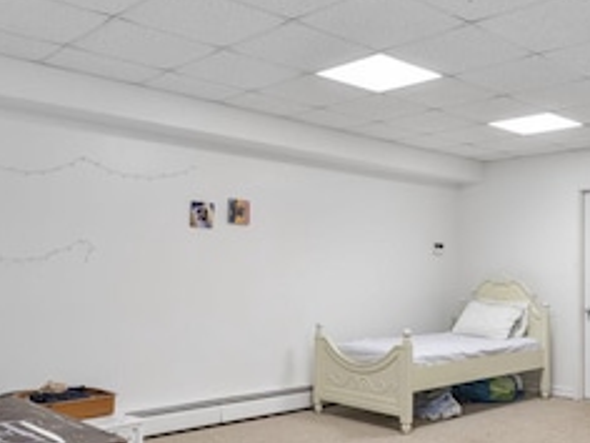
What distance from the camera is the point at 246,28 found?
3604mm

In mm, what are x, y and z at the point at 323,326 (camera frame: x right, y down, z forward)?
(296, 954, 5998)

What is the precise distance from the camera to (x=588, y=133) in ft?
18.1

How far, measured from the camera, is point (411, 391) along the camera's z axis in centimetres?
487

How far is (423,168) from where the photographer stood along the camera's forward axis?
6.52 meters

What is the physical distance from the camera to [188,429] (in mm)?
5061

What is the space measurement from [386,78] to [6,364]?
9.73ft

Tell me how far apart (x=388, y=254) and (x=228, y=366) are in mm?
2087

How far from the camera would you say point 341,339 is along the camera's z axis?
20.2 feet

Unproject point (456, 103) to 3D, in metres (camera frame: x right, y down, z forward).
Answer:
(1.19, -0.83, 4.80)

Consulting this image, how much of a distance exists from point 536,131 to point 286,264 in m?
2.39

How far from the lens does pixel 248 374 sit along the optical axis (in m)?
5.47

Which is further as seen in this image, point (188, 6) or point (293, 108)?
point (293, 108)

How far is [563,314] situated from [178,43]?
4.35 meters

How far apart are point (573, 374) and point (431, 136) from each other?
2627mm

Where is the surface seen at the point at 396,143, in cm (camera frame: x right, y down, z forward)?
(98, -70, 624)

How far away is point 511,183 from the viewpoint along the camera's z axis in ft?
22.3

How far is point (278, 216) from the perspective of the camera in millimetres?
5783

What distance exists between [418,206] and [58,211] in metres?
3.61
